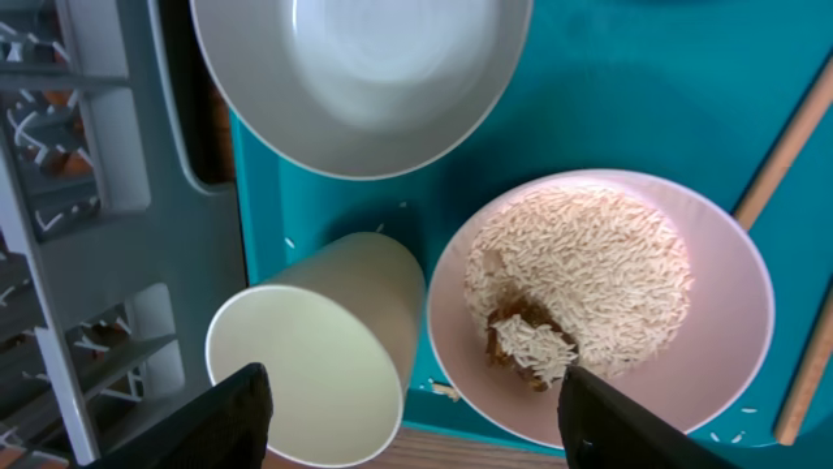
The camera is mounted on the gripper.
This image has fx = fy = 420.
Query: Estimate the sideways and vertical offset of the teal tray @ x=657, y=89 from the gripper's line of sight. Answer in a sentence.
Result: I'd say 97 millimetres to the right and 54 millimetres up.
Query: How far must the jaws travel forward to reach the level of the teal tray? Answer in a sentence.
Result: The teal tray is 104 millimetres ahead.
Query: How far should the hand move laterally to line up with the pink plate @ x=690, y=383? Tell me briefly.
Result: Roughly 110 millimetres to the right for the pink plate.
Query: How far away along the pointing direction is the pink plate from the gripper fingertips? Answer in a sentence.
Result: I'd say 56 millimetres.
